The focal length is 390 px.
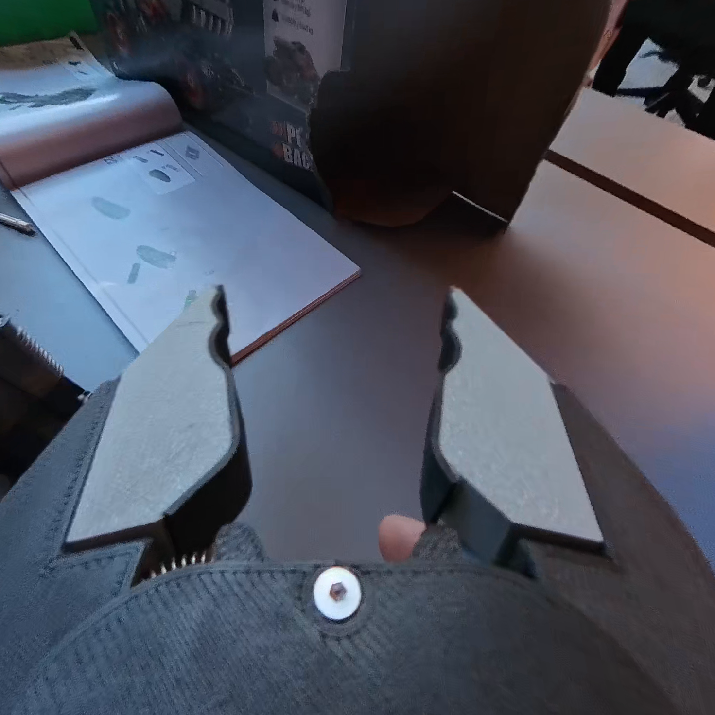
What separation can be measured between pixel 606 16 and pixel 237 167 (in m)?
0.225

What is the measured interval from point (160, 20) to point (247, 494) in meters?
0.319

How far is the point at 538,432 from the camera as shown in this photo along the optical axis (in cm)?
8.2

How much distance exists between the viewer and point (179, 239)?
0.751ft

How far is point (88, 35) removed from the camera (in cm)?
35.4

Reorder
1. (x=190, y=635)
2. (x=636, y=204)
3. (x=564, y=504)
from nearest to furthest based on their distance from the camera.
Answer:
(x=190, y=635) → (x=564, y=504) → (x=636, y=204)

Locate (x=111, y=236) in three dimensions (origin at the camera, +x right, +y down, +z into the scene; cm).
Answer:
(-14.9, -7.3, 22.2)

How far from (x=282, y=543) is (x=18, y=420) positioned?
4.10 inches

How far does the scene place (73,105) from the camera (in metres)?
0.242

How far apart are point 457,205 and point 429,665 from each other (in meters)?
0.284

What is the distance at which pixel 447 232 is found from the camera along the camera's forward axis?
265 mm

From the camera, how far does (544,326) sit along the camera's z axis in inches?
9.15

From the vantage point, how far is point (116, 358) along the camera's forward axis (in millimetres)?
185

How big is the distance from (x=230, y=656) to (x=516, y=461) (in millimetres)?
54

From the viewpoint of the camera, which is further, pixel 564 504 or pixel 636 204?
pixel 636 204

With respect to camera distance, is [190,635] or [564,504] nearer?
[190,635]

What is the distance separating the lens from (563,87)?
186 millimetres

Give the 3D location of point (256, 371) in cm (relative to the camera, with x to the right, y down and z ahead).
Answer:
(-5.1, 0.6, 19.3)

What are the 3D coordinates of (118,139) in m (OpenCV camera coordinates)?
(-0.171, -0.156, 0.257)

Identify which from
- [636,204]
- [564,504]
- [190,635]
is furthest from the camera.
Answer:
[636,204]

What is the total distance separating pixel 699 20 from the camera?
1.123m

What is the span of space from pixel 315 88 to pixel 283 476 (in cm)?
19.9
